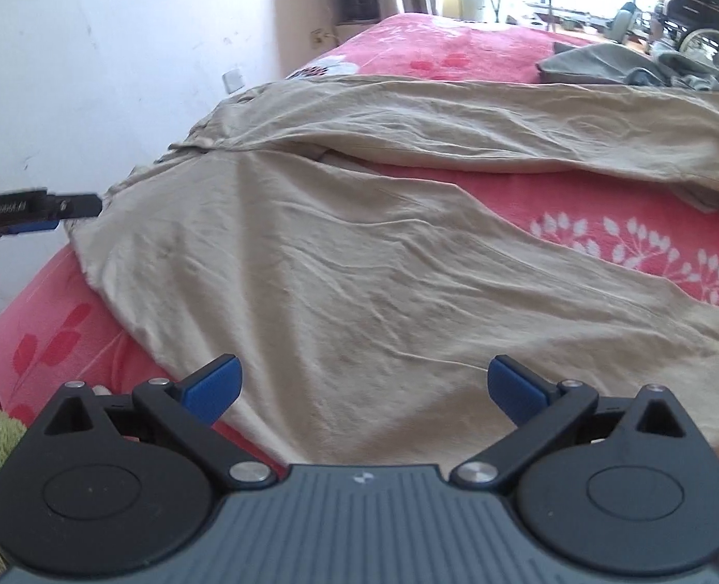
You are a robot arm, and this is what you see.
### Please compare the spot at <88, 182> and the spot at <567, 328> and say which is nearer to the camera.
spot at <567, 328>

### Tell me: the spot at <192, 72> or the spot at <528, 207>, which is nearer the camera?
spot at <528, 207>

### depth of the spot at <341, 549>
[centimeters] No need to be exact.
4

### is the camera less than 10 cm away from the spot at <663, 308>
no

